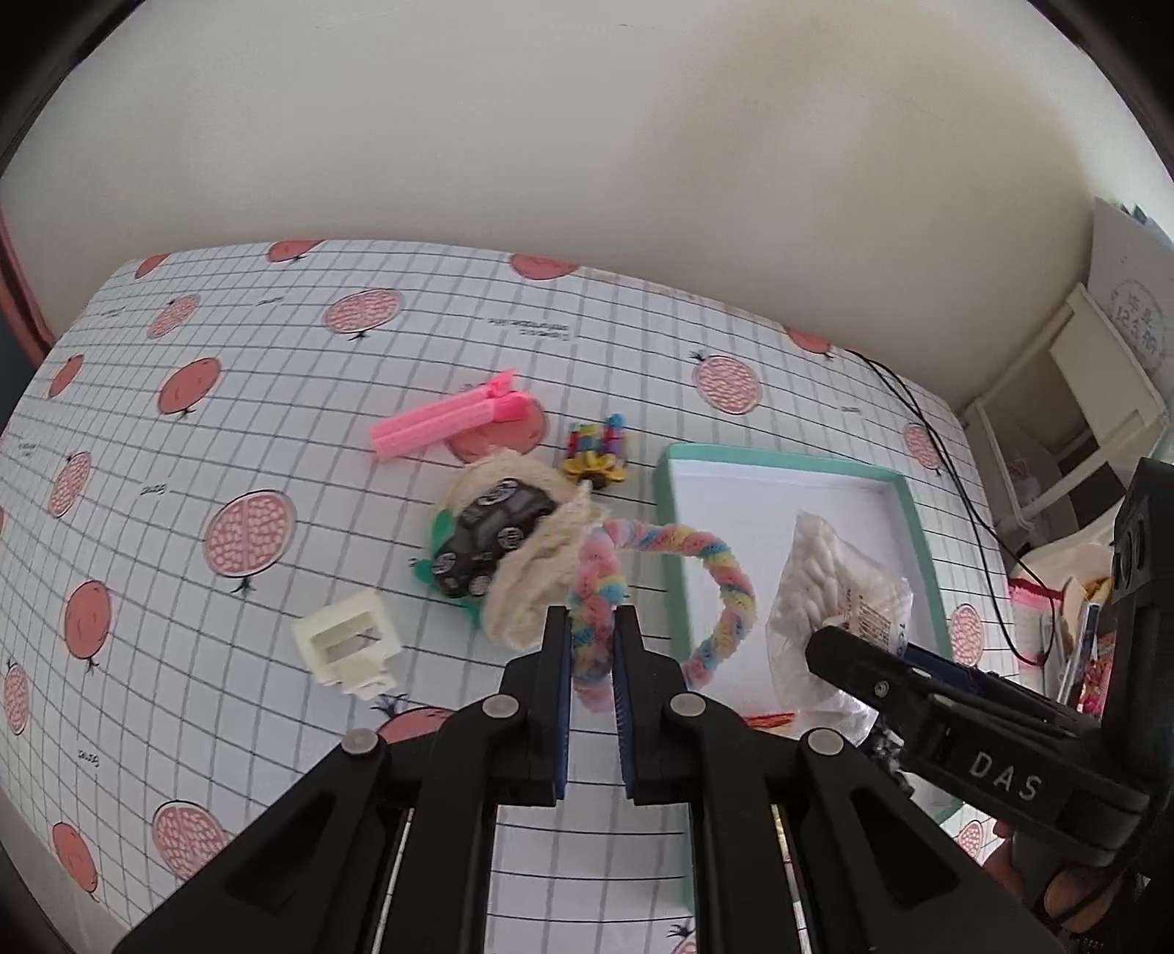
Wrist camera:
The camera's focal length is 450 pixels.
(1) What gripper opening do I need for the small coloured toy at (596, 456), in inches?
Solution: ~1.5 inches.
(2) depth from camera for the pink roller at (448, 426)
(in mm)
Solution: ~282 millimetres.
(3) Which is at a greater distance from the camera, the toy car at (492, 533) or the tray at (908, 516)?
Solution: The tray.
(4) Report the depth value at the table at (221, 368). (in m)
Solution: ~0.295 metres.
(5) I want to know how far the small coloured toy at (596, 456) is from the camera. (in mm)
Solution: ~280 millimetres.
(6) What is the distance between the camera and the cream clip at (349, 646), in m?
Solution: ~0.215 metres.
